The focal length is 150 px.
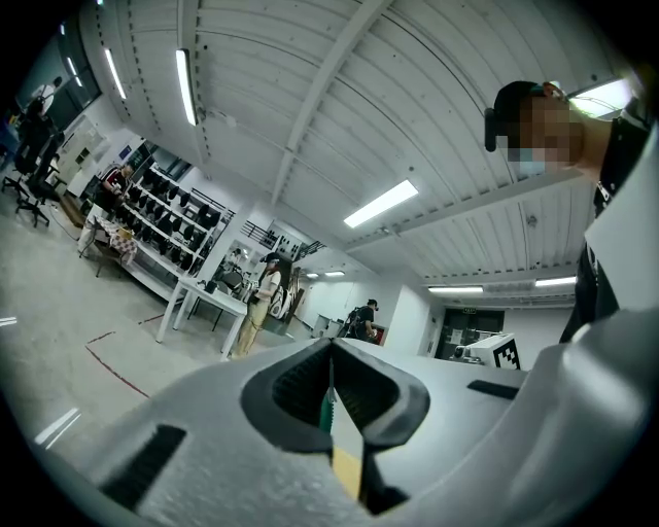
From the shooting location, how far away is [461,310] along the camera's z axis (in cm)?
392.5

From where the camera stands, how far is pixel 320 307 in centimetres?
545.7

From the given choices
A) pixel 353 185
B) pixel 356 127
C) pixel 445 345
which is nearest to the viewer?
pixel 356 127

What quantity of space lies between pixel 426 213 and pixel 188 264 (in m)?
3.775

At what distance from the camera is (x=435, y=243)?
2.546 meters

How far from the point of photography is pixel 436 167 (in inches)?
54.88

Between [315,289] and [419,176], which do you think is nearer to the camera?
[419,176]

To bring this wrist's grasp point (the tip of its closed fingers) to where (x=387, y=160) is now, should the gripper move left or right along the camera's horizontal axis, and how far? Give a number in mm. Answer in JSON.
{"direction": "right", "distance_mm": 688}

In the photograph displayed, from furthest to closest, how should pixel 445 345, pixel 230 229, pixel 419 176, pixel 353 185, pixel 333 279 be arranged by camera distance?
pixel 333 279
pixel 445 345
pixel 230 229
pixel 353 185
pixel 419 176

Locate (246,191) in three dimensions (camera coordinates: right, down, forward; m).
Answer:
(-1.825, -1.525, 3.030)

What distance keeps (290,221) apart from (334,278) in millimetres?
3044

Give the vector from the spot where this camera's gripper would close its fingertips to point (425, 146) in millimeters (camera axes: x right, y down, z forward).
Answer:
(1000, -1253, 1144)

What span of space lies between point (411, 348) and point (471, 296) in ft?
6.999

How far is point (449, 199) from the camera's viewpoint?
164.9cm

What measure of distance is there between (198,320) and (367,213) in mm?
3275

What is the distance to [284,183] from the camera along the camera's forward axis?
9.110 ft

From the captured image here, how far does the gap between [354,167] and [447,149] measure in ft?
3.772

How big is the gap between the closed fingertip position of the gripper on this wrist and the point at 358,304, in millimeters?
4391

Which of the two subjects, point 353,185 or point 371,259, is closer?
point 353,185

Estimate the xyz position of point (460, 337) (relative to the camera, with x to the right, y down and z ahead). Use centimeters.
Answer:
(394.7, 229.7, 357.2)

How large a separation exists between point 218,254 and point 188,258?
2.234 feet

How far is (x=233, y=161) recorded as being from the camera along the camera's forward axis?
8.525ft

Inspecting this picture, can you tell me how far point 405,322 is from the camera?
3349 mm

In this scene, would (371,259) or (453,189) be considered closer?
(453,189)

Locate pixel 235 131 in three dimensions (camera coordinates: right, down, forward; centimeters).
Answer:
(-154.3, -213.3, 186.8)

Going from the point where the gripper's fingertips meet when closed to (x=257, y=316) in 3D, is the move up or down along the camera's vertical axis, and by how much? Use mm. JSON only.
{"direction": "down", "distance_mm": 698}

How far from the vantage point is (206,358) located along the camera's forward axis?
1369 millimetres
